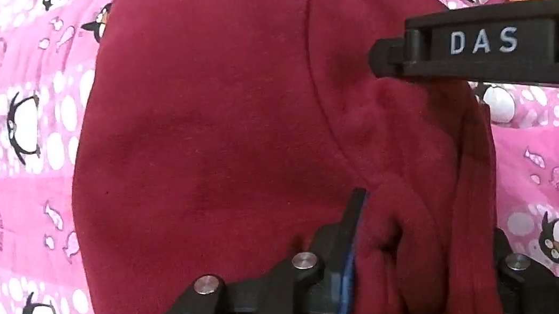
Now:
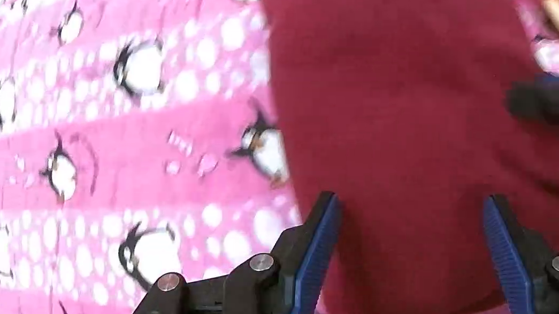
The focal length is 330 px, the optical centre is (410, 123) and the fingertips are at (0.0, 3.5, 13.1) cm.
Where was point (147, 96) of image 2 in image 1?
[29, 157]
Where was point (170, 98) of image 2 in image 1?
[45, 163]
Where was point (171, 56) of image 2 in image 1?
[44, 114]
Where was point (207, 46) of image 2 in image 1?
[69, 105]
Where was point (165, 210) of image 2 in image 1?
[48, 285]
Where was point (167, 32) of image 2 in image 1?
[42, 84]
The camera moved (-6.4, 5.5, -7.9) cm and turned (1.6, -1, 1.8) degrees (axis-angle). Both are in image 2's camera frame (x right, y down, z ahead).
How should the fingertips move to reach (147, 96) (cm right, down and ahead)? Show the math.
Same point in image 1: (29, 157)
Lens distortion: too large to triangulate
Depth ≈ 18.7 cm
Right of the camera ≈ -19.5 cm
Down from the camera ≈ -2.0 cm
From the fingertips = (right, down, depth) - fingertips = (-19.5, -2.0, 18.7) - (0.0, 3.5, 13.1) = (-19.5, -5.5, 5.6) cm
Is that point where the fingertips would close? no
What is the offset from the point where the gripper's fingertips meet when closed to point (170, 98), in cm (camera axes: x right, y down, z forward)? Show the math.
Same point in image 1: (45, 163)
Lens distortion: too large to triangulate
Depth ≈ 19.2 cm
Right of the camera ≈ -17.3 cm
Down from the camera ≈ -1.8 cm
From the fingertips = (right, down, depth) - fingertips = (-17.3, -1.8, 19.2) - (0.0, 3.5, 13.1) = (-17.3, -5.3, 6.1) cm
Is that point where the fingertips would close? no
